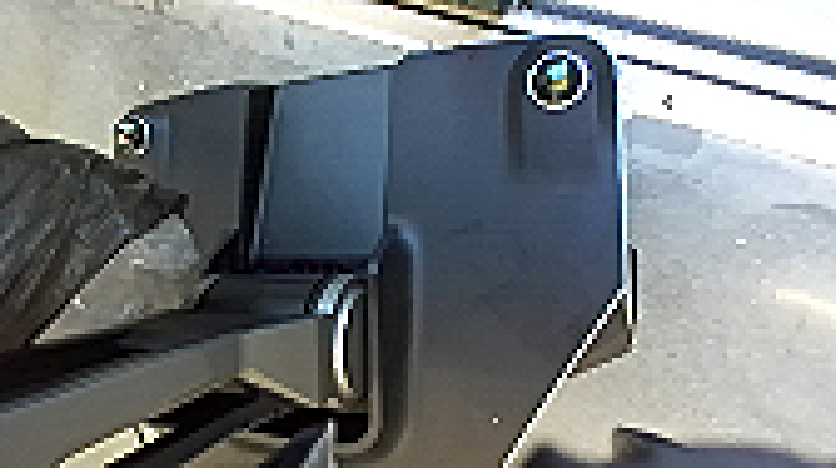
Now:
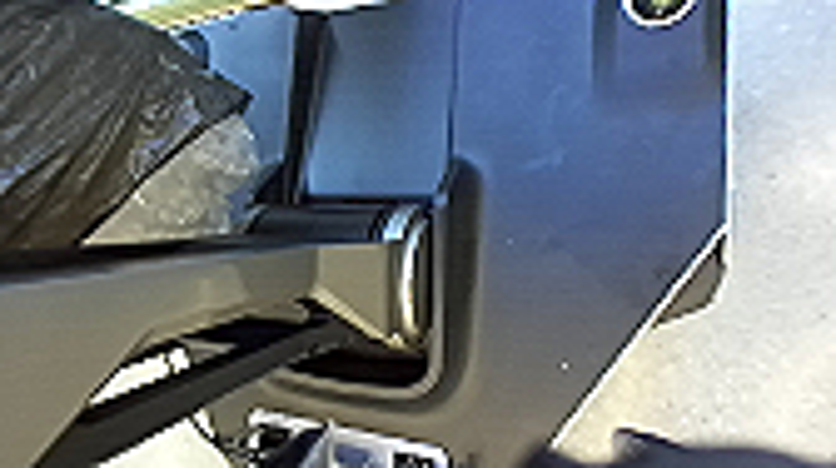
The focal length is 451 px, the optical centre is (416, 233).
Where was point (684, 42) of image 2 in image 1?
[579, 124]
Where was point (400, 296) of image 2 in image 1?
[333, 365]
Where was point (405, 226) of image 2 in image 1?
[339, 298]
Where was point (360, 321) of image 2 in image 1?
[292, 393]
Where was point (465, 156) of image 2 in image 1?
[398, 224]
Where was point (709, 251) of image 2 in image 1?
[613, 308]
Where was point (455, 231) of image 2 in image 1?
[390, 296]
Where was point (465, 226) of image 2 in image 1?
[399, 291]
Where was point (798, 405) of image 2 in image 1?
[736, 434]
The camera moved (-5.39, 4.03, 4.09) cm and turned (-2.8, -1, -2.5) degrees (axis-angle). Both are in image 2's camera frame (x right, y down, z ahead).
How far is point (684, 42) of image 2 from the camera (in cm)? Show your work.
Same point in image 1: (579, 124)
Lens distortion: small
With the camera's turn undone = (579, 124) rotated by (2.8, 1, 2.5) degrees = (595, 107)
Shift in x = 595 − 684 = -89 px
Pixels from centre = 595 − 416 = 179 px
Depth = (focal length × move right − pixels from centre × move ahead) / shift = (451 × (-5.39) − 179 × 4.09) / (-89) = (-2430.89 − 732.11) / (-89) = -3163 / (-89) = 35.5 cm
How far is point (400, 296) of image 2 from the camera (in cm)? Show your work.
Same point in image 1: (333, 365)
Lens distortion: small
With the camera's turn undone = (333, 365) rotated by (2.8, 1, 2.5) degrees = (337, 338)
Shift in x = 337 − 400 = -63 px
Pixels from centre = 337 − 416 = -79 px
Depth = (focal length × move right − pixels from centre × move ahead) / shift = (451 × (-5.39) − (-79) × 4.09) / (-63) = (-2430.89 − (-323.11)) / (-63) = -2107.78 / (-63) = 33.5 cm
